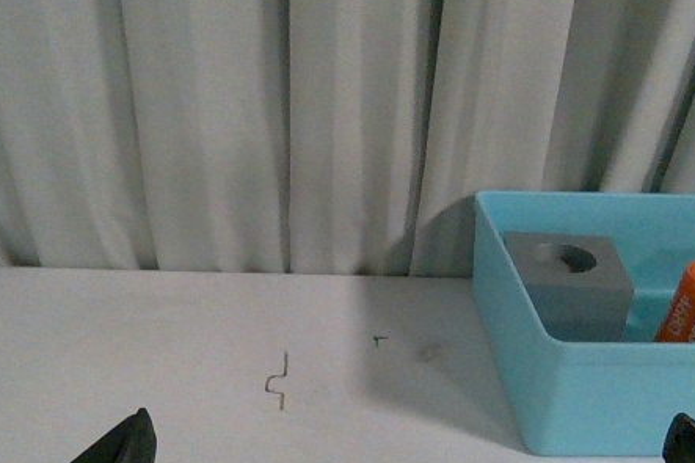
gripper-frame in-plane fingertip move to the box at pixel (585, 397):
right 15 centimetres, then down 19 centimetres
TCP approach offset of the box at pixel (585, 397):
23 centimetres
